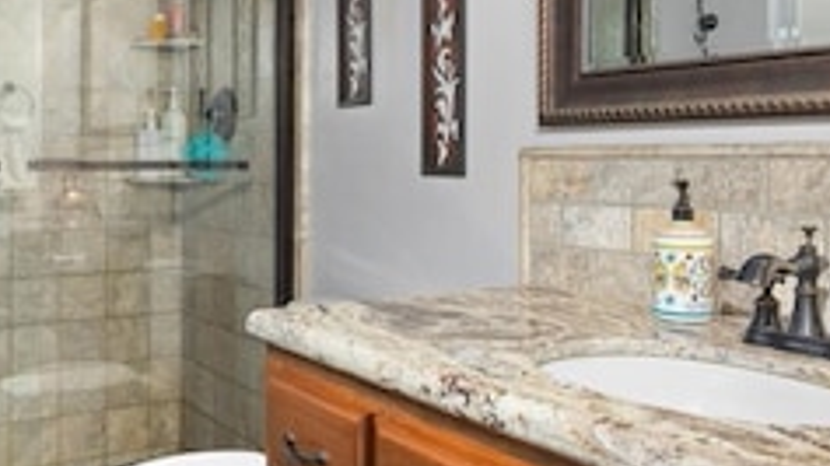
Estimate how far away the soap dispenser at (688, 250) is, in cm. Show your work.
Edge pixels: (687, 177), (683, 325)
True size ≈ 21.7 cm
Apparent size = √((687 - 683)² + (325 - 177)²) = 148 px
Focal length ≈ 830 px
Depth = focal length × true size / apparent size = 830 × 21.7 / 148 = 121.7 cm
